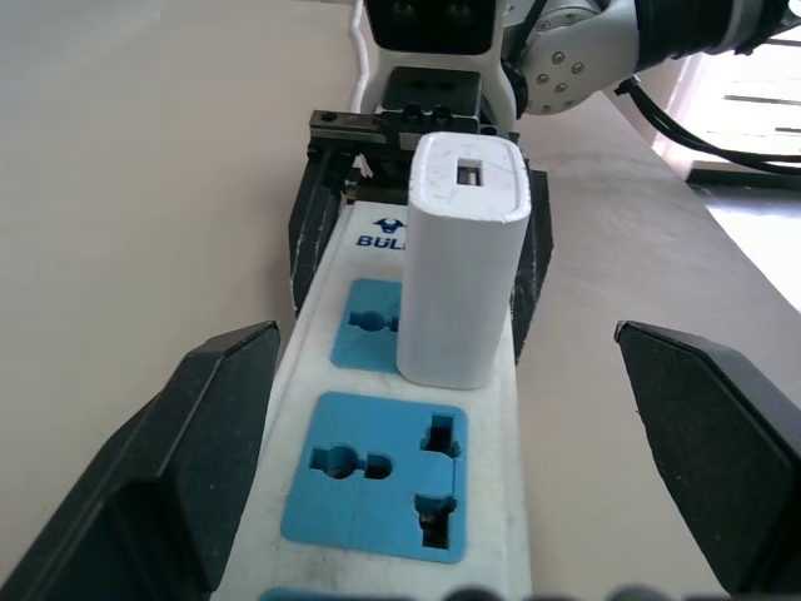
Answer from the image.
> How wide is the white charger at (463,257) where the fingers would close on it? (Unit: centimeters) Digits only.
2.4
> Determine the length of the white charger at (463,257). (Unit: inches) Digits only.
2.5
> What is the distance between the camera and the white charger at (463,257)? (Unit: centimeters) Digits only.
10.3
